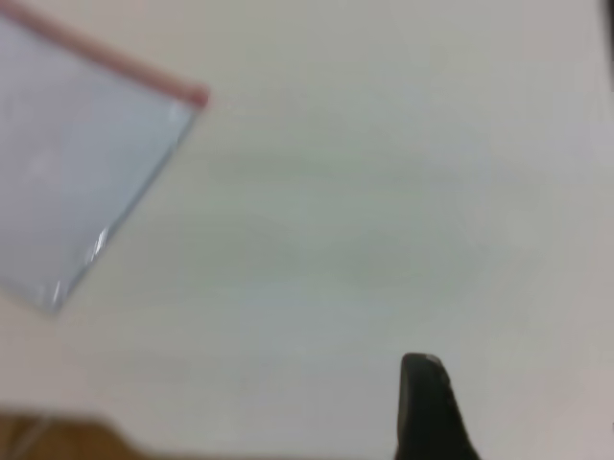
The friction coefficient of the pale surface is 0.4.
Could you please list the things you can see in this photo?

A clear pouch with a reddish edge, a pale shiny surface, a black gripper finger, and something brown at the bottom left corner.

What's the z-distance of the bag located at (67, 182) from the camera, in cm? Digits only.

53.2

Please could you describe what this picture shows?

It is a blurry close view of a pale, glossy surface with a clear, red-edged pouch at the upper left and a black gripper finger at the bottom right.

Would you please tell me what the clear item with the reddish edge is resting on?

The pale, shiny surface.

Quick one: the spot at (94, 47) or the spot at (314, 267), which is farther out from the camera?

spot at (94, 47)

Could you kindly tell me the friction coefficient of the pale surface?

0.4

